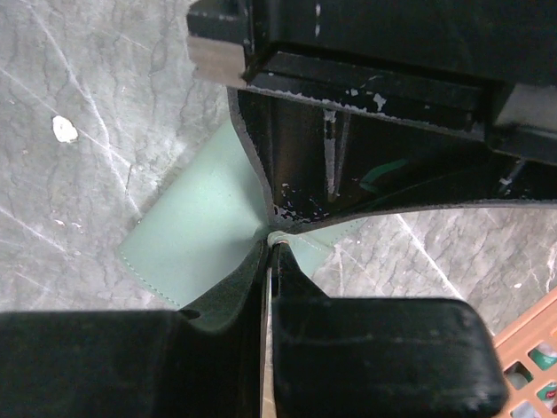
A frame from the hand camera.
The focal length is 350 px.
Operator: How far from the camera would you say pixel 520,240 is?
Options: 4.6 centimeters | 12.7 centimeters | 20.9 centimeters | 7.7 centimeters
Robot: 20.9 centimeters
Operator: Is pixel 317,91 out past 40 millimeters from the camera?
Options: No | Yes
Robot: Yes
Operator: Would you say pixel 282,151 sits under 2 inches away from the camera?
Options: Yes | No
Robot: No
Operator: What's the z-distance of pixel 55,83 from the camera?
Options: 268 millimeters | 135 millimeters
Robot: 135 millimeters
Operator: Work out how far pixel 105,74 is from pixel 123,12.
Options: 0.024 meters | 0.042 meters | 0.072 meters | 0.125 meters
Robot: 0.024 meters
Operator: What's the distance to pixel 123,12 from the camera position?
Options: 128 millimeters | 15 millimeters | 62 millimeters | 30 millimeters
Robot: 128 millimeters
